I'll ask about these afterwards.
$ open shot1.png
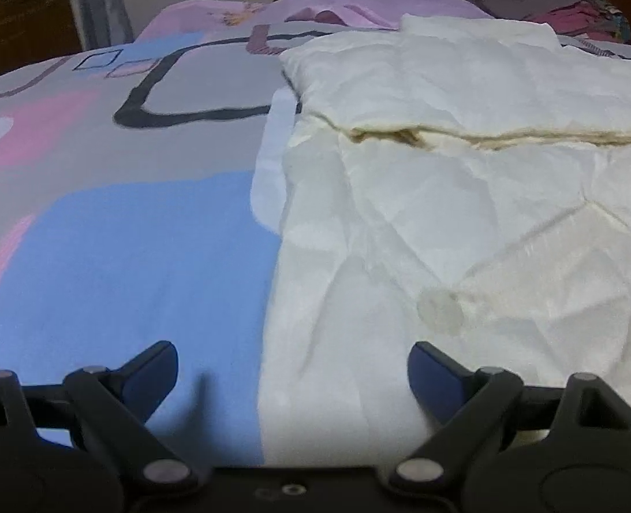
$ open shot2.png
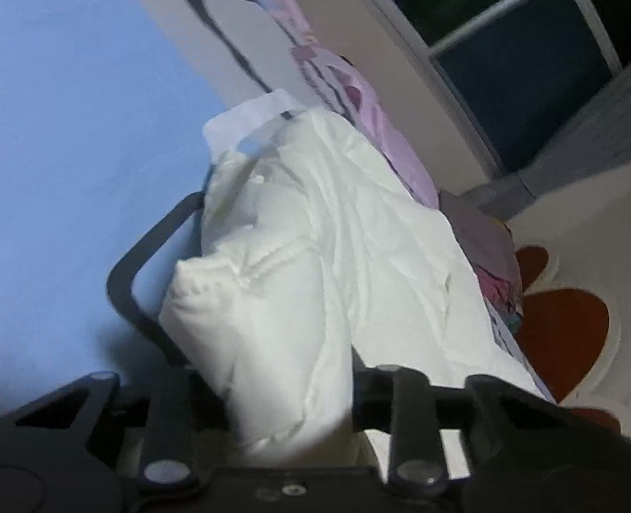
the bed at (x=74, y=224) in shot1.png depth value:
26.4cm
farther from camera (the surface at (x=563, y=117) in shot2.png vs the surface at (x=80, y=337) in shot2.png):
The surface at (x=563, y=117) in shot2.png
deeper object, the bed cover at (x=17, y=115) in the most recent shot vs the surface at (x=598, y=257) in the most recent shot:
The surface at (x=598, y=257) in the most recent shot
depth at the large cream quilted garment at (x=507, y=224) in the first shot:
23.2cm
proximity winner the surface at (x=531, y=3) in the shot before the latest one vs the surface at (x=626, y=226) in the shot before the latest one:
The surface at (x=626, y=226) in the shot before the latest one
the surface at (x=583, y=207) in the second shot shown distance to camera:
208.9cm
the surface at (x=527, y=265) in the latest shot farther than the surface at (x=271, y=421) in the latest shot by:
200.3cm
